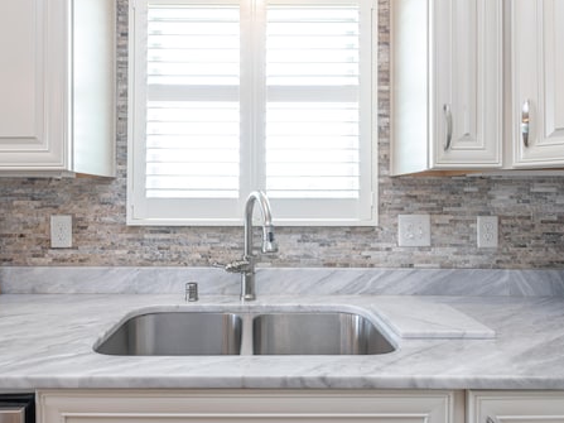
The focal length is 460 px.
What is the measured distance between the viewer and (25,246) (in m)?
1.68

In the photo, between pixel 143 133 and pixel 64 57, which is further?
pixel 143 133

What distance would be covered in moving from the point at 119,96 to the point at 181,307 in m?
0.82

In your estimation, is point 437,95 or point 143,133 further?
point 143,133

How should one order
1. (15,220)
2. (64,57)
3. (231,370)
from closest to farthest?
1. (231,370)
2. (64,57)
3. (15,220)

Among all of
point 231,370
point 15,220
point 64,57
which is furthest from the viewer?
point 15,220

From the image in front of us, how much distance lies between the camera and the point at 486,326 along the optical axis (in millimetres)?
1315

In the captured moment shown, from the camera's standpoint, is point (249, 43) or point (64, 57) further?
point (249, 43)

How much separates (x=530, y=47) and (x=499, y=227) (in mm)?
690

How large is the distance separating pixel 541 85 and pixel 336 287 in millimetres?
928

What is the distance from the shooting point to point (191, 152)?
1703mm

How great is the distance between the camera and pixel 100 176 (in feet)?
5.32

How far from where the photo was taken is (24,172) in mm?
1411

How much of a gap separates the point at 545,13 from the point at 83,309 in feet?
5.40

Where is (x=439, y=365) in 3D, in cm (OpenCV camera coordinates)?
(35, 35, 106)

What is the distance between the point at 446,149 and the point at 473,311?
54 cm

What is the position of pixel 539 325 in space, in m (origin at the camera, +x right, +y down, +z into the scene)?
(0.74, 0.33, 1.37)

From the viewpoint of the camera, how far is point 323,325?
1615mm

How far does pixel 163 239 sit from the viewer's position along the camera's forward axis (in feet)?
5.66

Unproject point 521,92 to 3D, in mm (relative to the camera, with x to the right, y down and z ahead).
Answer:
(702, -349, 1370)

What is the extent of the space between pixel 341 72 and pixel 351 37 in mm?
140

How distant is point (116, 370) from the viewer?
99cm

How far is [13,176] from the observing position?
156 cm
